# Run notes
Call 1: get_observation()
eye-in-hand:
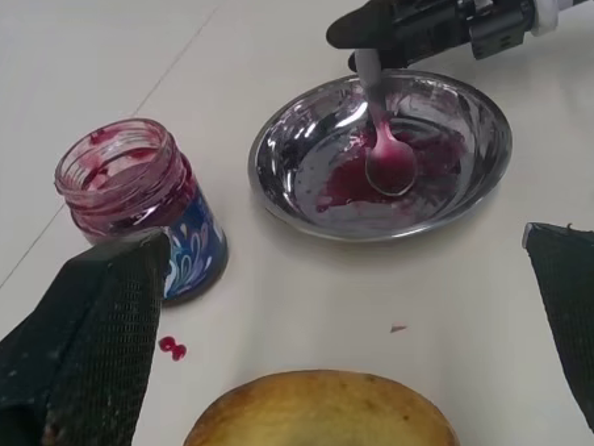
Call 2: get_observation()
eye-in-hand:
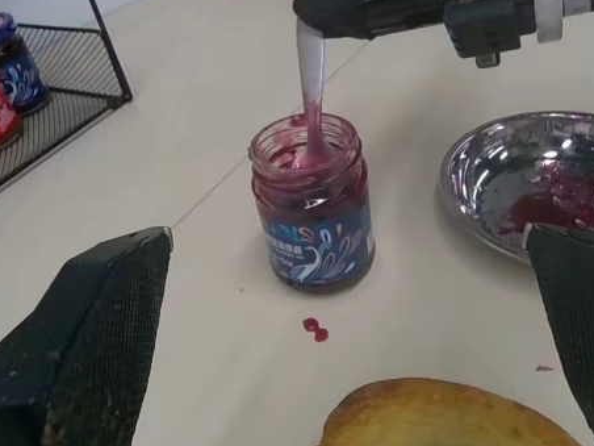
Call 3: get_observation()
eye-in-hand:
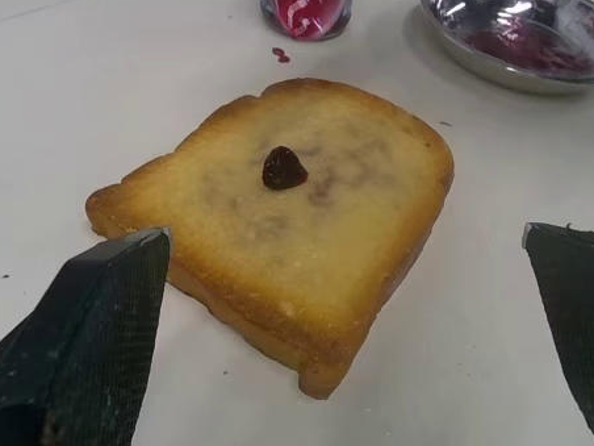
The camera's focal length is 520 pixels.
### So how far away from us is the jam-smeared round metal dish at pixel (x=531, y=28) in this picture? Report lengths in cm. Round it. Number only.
35

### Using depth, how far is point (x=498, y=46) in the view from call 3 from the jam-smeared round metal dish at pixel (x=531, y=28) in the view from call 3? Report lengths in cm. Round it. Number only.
4

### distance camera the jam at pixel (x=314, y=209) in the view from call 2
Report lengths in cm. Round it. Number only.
23

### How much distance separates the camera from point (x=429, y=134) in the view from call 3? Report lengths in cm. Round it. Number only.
24

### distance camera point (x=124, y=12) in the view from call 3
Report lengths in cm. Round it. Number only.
31

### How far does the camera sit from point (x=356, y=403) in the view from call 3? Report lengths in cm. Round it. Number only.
17

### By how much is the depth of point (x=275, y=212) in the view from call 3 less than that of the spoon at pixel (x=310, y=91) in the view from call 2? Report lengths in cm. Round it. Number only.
6

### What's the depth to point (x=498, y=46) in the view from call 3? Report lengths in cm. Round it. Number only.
33

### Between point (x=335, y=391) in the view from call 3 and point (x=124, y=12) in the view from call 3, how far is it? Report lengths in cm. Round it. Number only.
26

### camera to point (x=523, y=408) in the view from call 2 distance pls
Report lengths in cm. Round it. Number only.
19

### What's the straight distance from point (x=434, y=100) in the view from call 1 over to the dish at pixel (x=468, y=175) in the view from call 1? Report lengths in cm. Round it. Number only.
6

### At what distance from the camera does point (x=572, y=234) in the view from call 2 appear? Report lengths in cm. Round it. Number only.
9

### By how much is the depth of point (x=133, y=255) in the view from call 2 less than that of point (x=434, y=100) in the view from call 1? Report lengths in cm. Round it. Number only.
22

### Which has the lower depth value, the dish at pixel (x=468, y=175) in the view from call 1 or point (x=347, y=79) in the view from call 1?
dish at pixel (x=468, y=175) in the view from call 1

